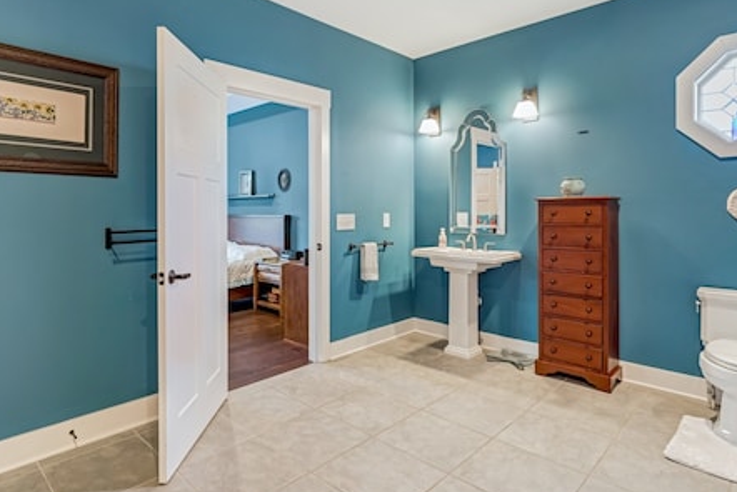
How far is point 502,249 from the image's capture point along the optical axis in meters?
4.08

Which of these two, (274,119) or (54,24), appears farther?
(274,119)

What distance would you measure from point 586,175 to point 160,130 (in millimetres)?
3134

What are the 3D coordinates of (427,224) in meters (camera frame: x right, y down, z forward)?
(0.58, -0.24, 4.55)

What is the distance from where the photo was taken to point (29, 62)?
1.98 metres

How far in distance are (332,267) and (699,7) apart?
3.18 meters

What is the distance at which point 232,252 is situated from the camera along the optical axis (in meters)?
5.49

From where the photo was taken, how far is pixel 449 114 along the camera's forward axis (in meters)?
4.28

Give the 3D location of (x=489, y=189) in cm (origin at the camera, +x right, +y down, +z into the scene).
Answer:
(107, -53, 407)

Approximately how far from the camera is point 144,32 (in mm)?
2392

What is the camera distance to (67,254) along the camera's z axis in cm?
222

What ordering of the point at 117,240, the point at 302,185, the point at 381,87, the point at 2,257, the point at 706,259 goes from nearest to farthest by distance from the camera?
the point at 2,257 < the point at 117,240 < the point at 706,259 < the point at 381,87 < the point at 302,185

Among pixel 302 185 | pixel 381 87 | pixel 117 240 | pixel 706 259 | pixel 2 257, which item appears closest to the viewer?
pixel 2 257

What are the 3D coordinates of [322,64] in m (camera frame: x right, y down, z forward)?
(-0.39, -1.53, 3.54)

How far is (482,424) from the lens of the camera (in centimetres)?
281

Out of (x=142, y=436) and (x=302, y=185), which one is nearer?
(x=142, y=436)

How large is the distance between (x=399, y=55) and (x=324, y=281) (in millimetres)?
2396

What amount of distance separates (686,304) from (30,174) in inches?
162

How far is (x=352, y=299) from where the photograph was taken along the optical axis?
402 cm

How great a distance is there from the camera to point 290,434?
2.60 m

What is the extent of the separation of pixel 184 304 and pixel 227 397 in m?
1.04

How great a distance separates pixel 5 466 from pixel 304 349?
91.0 inches

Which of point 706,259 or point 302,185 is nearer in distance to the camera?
point 706,259
